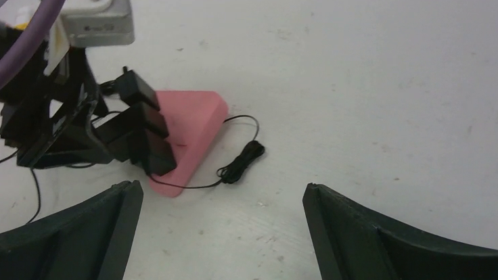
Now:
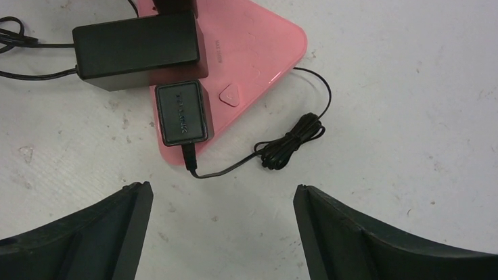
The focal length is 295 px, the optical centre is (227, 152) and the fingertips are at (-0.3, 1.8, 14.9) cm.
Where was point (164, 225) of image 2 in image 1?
[166, 243]
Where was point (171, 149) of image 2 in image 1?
[163, 186]
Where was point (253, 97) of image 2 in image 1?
[197, 137]
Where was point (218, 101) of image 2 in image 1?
[176, 146]
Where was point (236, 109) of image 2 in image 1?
[188, 147]
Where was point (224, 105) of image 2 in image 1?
[180, 147]
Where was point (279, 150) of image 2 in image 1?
[230, 168]
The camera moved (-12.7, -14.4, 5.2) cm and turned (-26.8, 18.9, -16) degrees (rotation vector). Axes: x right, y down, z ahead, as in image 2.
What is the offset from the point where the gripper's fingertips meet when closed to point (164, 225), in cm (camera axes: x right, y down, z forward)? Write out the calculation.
Match in image 1: (166, 243)
Lens distortion: small
Corrected for the turn = (166, 243) rotated by (26.8, -18.9, 16) degrees = (48, 67)
Disparity in y = 67 - 225 = -158 px
Pixels from centre = 67 - 152 = -85 px
Depth = (focal length · move down - pixels from centre · move ahead) / disparity = (295 · (-14.4) - (-85) · 5.2) / (-158) = (-4248 - (-442)) / (-158) = -3806 / (-158) = 24.1 cm
Right of the camera = (x - centre x) · depth / focal length = (164 - 227) · 24.1 / 295 = -5.1 cm
Down from the camera = (y - centre y) · depth / focal length = (225 - 152) · 24.1 / 295 = 6.0 cm
Offset = (right, down, depth) - fingertips = (-5.1, 6.0, 24.1) - (-0.3, 1.8, 14.9) = (-4.8, 4.2, 9.2) cm
Between the fingers? no
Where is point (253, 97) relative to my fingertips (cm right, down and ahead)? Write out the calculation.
Match in image 1: (197, 137)
Lens distortion: small
Corrected for the turn = (197, 137) rotated by (26.8, -18.9, 16) degrees = (106, -53)
Disparity in y = -53 - 97 = -150 px
Pixels from centre = -53 - 152 = -205 px
Depth = (focal length · move down - pixels from centre · move ahead) / disparity = (295 · (-14.4) - (-205) · 5.2) / (-150) = (-4248 - (-1066)) / (-150) = -3182 / (-150) = 21.2 cm
Right of the camera = (x - centre x) · depth / focal length = (253 - 227) · 21.2 / 295 = 1.9 cm
Down from the camera = (y - centre y) · depth / focal length = (97 - 152) · 21.2 / 295 = -4.0 cm
Offset = (right, down, depth) - fingertips = (1.9, -4.0, 21.2) - (-0.3, 1.8, 14.9) = (2.2, -5.8, 6.3) cm
Between the fingers? no
